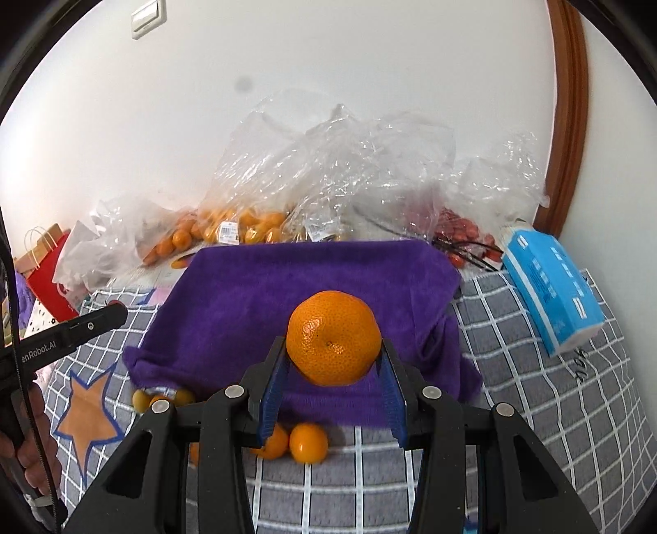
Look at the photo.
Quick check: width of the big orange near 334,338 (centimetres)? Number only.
4.0

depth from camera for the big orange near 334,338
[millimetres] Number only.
99

